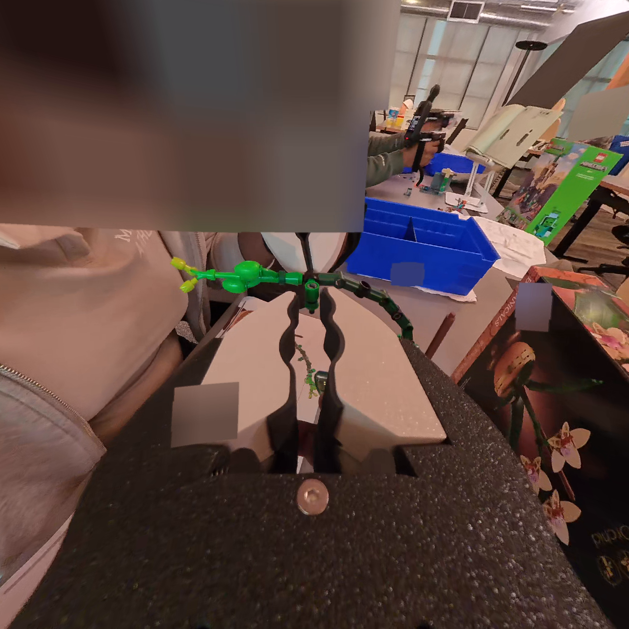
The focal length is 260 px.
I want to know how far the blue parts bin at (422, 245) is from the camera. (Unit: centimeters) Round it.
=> Close to 50 centimetres.
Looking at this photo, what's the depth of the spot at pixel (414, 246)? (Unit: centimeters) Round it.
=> 50 centimetres or so.
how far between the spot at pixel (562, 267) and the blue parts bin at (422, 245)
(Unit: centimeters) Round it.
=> Looks like 23 centimetres.
